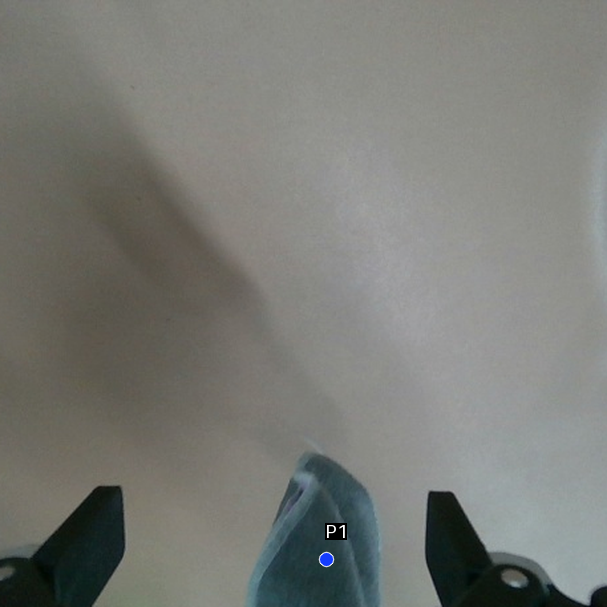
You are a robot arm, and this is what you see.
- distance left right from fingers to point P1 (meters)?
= 0.018 right
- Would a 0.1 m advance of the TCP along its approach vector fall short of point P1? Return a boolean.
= False
